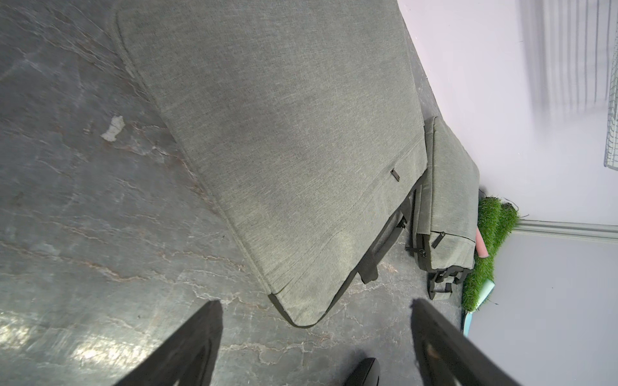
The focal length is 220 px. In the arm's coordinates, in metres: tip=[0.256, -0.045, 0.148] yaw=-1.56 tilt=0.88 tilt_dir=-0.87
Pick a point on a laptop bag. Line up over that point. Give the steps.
Laptop bag: at (284, 150)
Going straight down, the gripper lands at: (209, 256)
Error right in the picture ≈ 0.047 m
Error up in the picture ≈ 0.088 m
Picture right, in the arm's axes = (cos(yaw), sin(yaw)) = (cos(-1.56), sin(-1.56)) = (0.011, -1.000)
Picture up, in the arm's axes = (-sin(yaw), cos(yaw)) = (1.000, 0.011)
Move = error right · picture right + error up · picture up = 0.047 · (0.011, -1.000) + 0.088 · (1.000, 0.011) = (0.089, -0.046) m
New position = tip + move = (0.256, -0.045) + (0.089, -0.046) = (0.345, -0.091) m
Distance to move = √(0.089² + (-0.046)²) = 0.100 m
Lined up before moving (within 0.02 m)? 0.100 ≥ 0.02, so no
